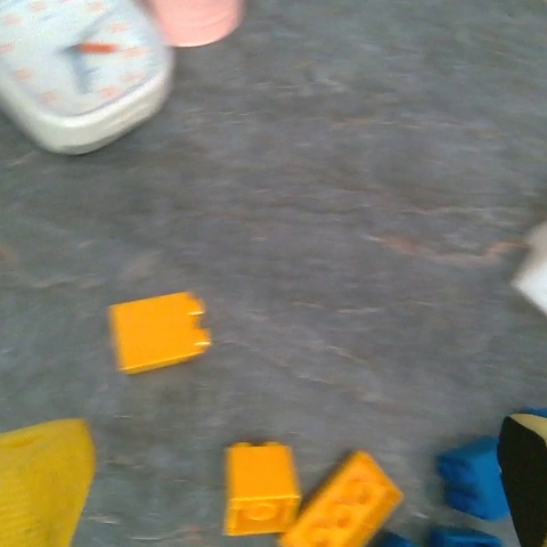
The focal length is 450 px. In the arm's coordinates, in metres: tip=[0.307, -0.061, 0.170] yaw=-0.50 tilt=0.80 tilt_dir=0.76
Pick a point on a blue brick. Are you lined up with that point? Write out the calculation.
Blue brick: pixel (467, 467)
Spot straight below the gripper: (207, 424)
Gap right in the picture ≈ 0.137 m
Gap up in the picture ≈ -0.023 m
Picture right, in the arm's axes = (cos(yaw), sin(yaw)) = (cos(-0.50), sin(-0.50)) = (0.878, -0.479)
Picture up, in the arm's axes = (-sin(yaw), cos(yaw)) = (0.479, 0.878)
Move = gap right × picture right + gap up × picture up = 0.137 × (0.878, -0.479) + (-0.023) × (0.479, 0.878) = (0.109, -0.086) m
New position = tip + move = (0.307, -0.061) + (0.109, -0.086) = (0.416, -0.147) m
Distance to move = √(0.109² + (-0.086)²) = 0.139 m
Lined up (within 0.02 m)? 0.139 ≥ 0.02, so no
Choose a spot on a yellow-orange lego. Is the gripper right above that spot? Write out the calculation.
Yellow-orange lego: pixel (264, 495)
Spot straight below the gripper: (207, 424)
Gap right in the picture ≈ 0.024 m
Gap up in the picture ≈ -0.031 m
Picture right, in the arm's axes = (cos(yaw), sin(yaw)) = (cos(-0.50), sin(-0.50)) = (0.878, -0.479)
Picture up, in the arm's axes = (-sin(yaw), cos(yaw)) = (0.479, 0.878)
Move = gap right × picture right + gap up × picture up = 0.024 × (0.878, -0.479) + (-0.031) × (0.479, 0.878) = (0.006, -0.039) m
New position = tip + move = (0.307, -0.061) + (0.006, -0.039) = (0.313, -0.100) m
Distance to move = √(0.006² + (-0.039)²) = 0.039 m
Lined up (within 0.02 m)? 0.039 ≥ 0.02, so no
